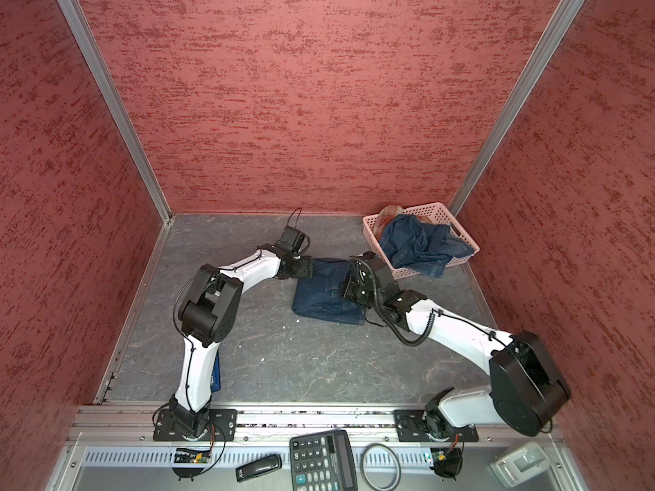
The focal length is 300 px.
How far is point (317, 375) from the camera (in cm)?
83.7
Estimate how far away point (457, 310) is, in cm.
97.8
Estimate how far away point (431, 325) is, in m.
0.532
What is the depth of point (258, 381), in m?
0.825
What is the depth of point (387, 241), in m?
1.065
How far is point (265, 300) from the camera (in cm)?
98.8
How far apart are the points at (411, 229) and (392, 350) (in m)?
0.420
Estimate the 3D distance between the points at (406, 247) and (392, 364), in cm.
39.0
